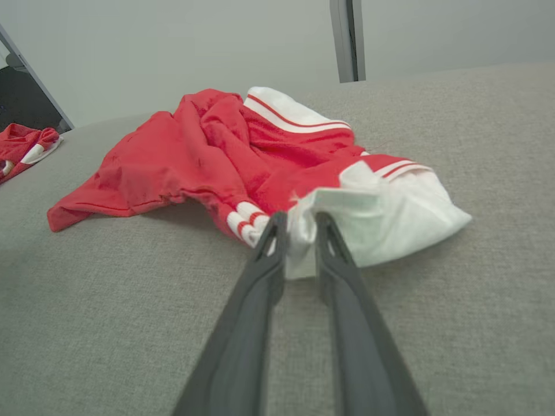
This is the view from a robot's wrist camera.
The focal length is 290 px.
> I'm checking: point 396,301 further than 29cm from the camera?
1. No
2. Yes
1
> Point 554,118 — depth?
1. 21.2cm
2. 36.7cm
1
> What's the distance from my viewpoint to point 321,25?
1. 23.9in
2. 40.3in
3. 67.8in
1
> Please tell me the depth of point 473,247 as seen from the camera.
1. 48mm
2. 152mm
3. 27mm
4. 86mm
2
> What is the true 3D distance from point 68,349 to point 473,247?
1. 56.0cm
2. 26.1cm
2
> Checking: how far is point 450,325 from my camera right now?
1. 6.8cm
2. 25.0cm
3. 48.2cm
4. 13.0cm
4
